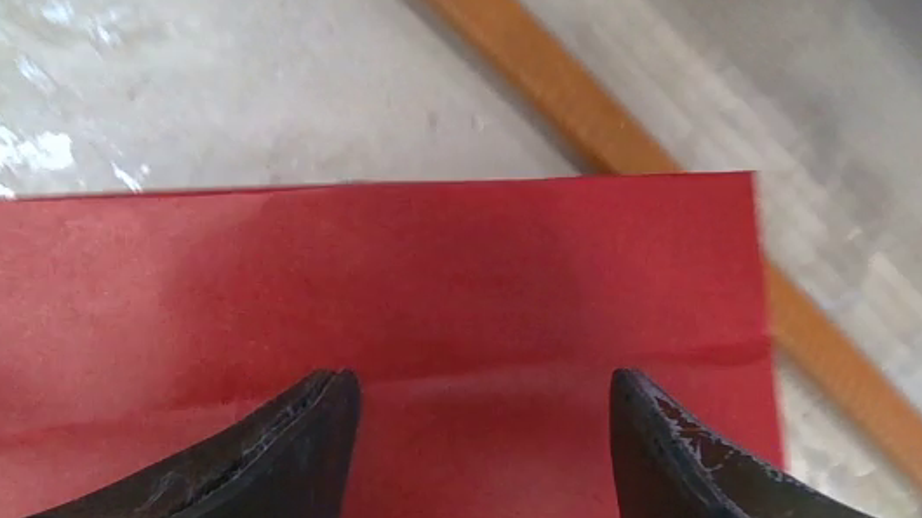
how much to nudge the hand left or right for the red paper at (21,341)
Use cm.
left 12.2 cm

Suppose you drive the end effector forward by 6 cm. Would you still come up short of the red paper at (21,341)? Reply YES or NO.
NO

